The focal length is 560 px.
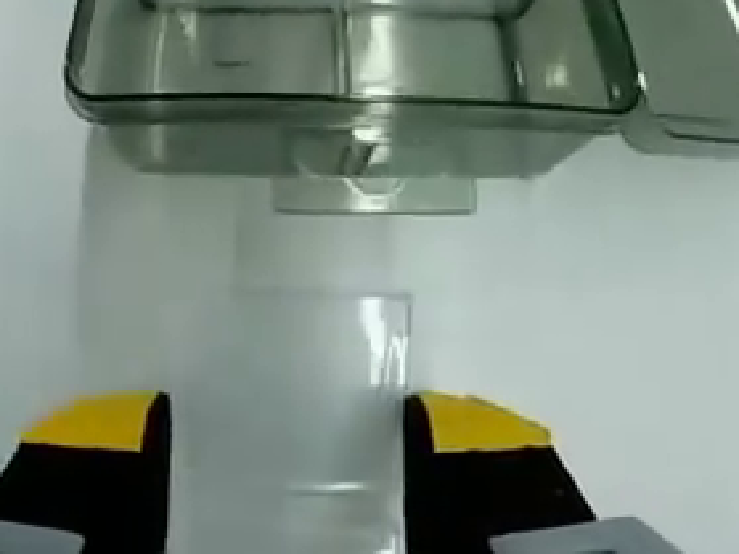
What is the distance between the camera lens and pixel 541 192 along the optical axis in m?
0.149

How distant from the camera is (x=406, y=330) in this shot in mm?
139

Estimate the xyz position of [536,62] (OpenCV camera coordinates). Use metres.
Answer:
(0.047, -0.056, 0.141)

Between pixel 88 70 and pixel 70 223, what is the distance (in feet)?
0.172

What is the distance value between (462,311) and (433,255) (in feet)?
0.053

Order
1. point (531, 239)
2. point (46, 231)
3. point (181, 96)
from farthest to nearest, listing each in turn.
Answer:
1. point (531, 239)
2. point (46, 231)
3. point (181, 96)

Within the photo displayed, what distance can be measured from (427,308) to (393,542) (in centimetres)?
6.0

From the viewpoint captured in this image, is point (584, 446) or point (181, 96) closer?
point (181, 96)

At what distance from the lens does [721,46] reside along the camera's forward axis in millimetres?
140

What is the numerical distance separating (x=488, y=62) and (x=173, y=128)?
9.4cm

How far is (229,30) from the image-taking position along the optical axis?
5.52 inches

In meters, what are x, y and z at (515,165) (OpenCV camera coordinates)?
(0.037, -0.026, 0.135)

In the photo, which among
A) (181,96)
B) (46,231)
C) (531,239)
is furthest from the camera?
(531,239)

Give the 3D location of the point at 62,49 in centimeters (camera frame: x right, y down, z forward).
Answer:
(-8.8, -6.3, 13.3)

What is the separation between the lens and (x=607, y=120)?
0.103 m

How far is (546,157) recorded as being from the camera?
0.127 m

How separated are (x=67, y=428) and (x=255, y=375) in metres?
0.051

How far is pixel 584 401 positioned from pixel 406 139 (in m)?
0.087

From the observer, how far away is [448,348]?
0.458ft

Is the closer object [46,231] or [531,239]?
[46,231]

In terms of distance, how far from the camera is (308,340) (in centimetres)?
13.4

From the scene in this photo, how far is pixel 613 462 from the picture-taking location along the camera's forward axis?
0.142 metres
